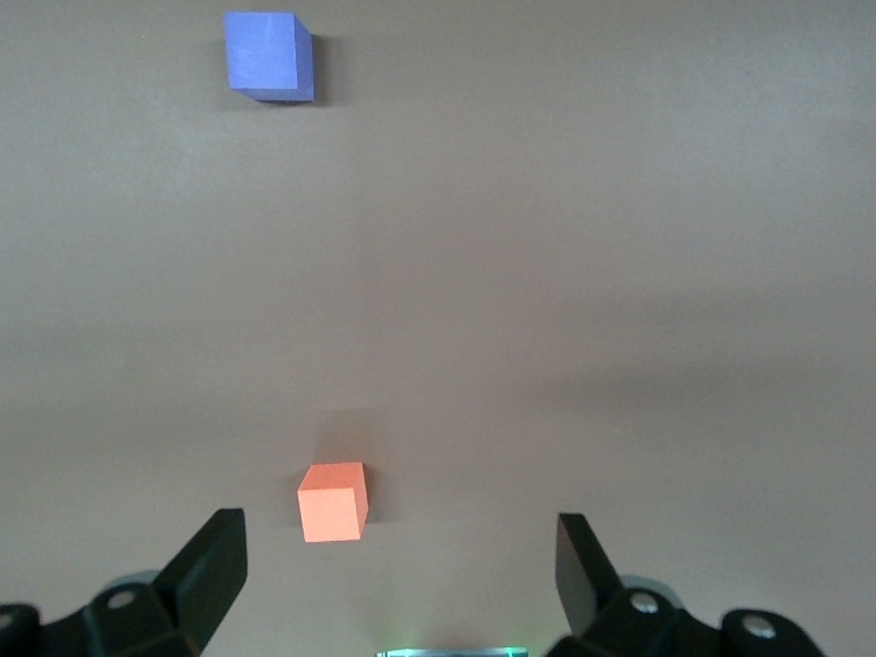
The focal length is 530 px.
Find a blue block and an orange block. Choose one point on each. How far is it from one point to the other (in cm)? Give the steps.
Blue block: at (268, 44), depth ≈ 45.0 cm
Orange block: at (333, 498), depth ≈ 56.2 cm
Gap in the image plane ≈ 42.5 cm
Depth gap = 56.2 - 45.0 = 11.2 cm
Total distance = sqrt(gap in the image plane^2 + depth gap^2) = sqrt(42.5^2 + 11.2^2) = 44.0 cm
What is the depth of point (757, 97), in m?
0.514
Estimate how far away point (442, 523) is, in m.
0.635
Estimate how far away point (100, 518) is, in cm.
63.3
